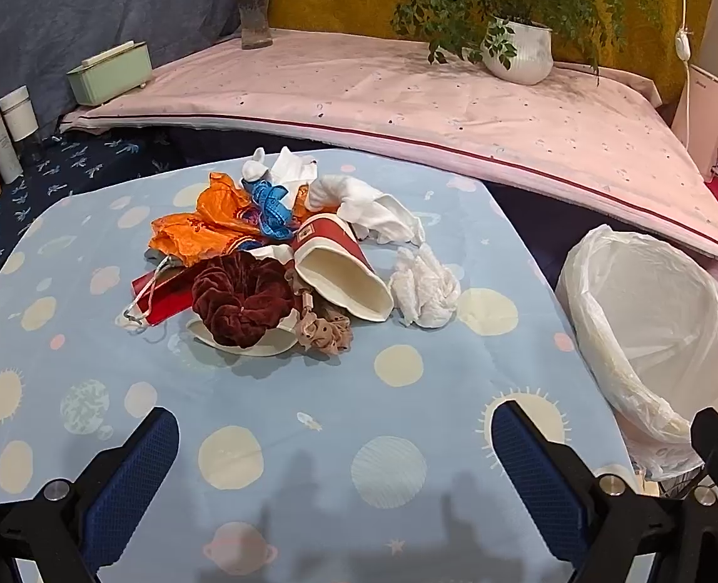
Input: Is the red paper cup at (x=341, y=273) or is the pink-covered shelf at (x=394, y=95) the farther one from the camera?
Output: pink-covered shelf
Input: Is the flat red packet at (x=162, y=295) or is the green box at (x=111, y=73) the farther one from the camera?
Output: green box
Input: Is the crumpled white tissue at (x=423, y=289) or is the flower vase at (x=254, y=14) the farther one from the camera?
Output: flower vase
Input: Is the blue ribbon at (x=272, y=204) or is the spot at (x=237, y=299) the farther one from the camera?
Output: blue ribbon at (x=272, y=204)
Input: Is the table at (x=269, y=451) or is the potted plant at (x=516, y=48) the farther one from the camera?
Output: potted plant
